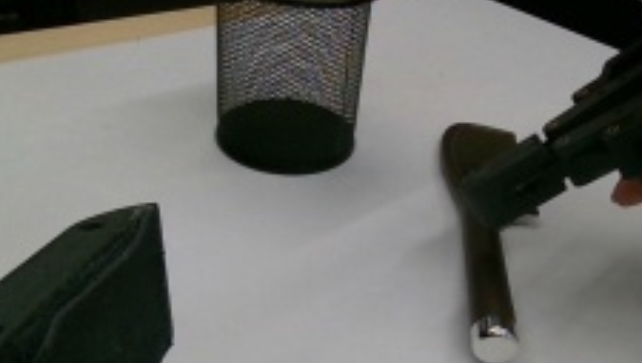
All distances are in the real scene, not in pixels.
Say how far the spot at (12,90) is from the spot at (549,335).

Around 347 millimetres

Say how far the spot at (107,161) is from the spot at (269,235).

Around 106 millimetres

Say how far the spot at (69,58) is from the spot at (363,21).

Around 236 millimetres

Checking: how far is the spot at (12,90) from my camera right now?

Around 409 millimetres

Is it more than 200 millimetres from the camera to the spot at (69,58)?

Yes

